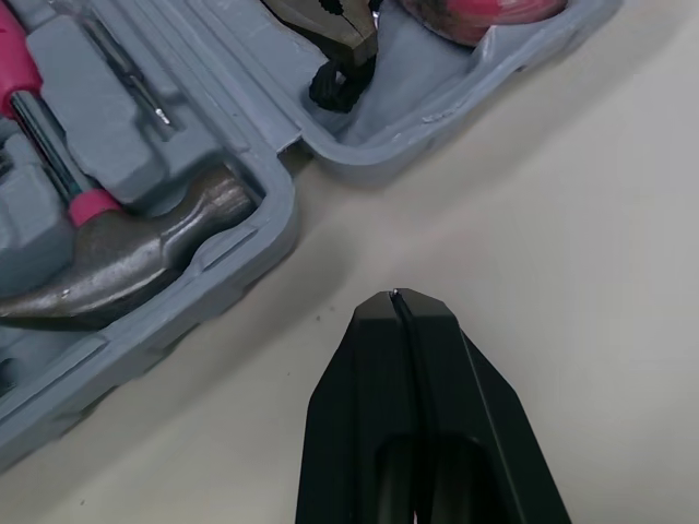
What is the depth value of the spot at x=223, y=430?

Approximately 11.5 centimeters.

What is the depth value of the hammer at x=121, y=257?

Approximately 11.0 centimeters.

What is the depth value of the spot at x=262, y=266?

Approximately 11.3 centimeters.

What is the depth value of the spot at x=452, y=263?

Approximately 12.4 centimeters.

What is the depth value of the spot at x=435, y=400?

Approximately 6.0 centimeters.

What is the depth value of the spot at x=142, y=20?

Approximately 13.1 centimeters.

How far away does the spot at x=224, y=349 sit from the point where this was shot?

Approximately 12.1 centimeters.

Distance of the spot at x=390, y=31 from the lens?

Approximately 13.3 centimeters.

